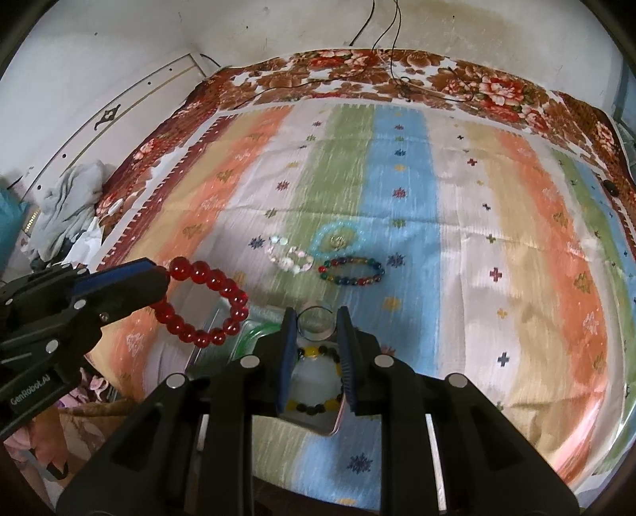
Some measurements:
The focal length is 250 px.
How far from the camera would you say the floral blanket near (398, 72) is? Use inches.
25.3
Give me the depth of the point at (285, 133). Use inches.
19.8
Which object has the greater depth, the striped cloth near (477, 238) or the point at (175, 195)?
point at (175, 195)
